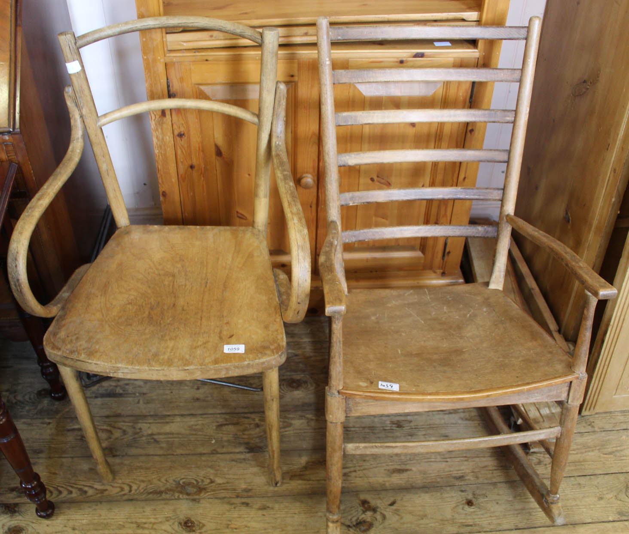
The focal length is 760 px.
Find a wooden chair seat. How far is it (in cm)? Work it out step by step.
Position in the image: (172, 306)
Endpoints: (51, 325), (274, 291)
Span in the image = √((274 - 51)² + (325 - 291)²) = 226 px
Real span ≈ 41.0 cm
Distance from the camera = focal length · real span / span in the image = 760 · 41.0 / 226 = 137.9 cm
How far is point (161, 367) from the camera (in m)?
1.269
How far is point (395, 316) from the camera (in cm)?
149.1
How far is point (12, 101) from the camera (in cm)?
147.1
